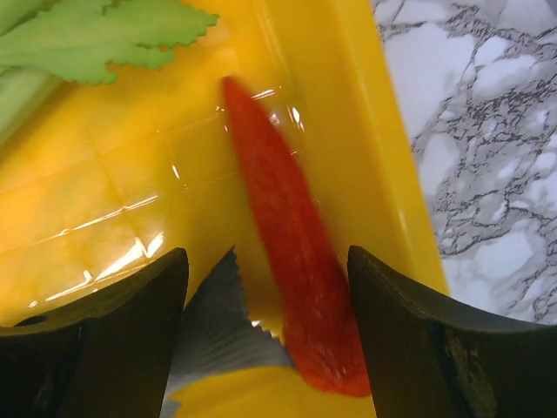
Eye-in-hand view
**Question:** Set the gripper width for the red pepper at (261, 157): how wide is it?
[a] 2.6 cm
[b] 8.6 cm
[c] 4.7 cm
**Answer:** [a] 2.6 cm

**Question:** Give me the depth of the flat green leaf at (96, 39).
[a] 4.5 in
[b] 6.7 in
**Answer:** [a] 4.5 in

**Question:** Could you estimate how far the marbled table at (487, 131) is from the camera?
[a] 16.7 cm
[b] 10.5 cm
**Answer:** [a] 16.7 cm

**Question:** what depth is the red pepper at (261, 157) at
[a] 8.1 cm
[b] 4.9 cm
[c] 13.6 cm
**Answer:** [c] 13.6 cm

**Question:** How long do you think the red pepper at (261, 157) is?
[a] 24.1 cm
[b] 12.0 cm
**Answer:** [b] 12.0 cm

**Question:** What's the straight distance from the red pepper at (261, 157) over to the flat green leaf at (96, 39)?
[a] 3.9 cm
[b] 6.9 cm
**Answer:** [b] 6.9 cm

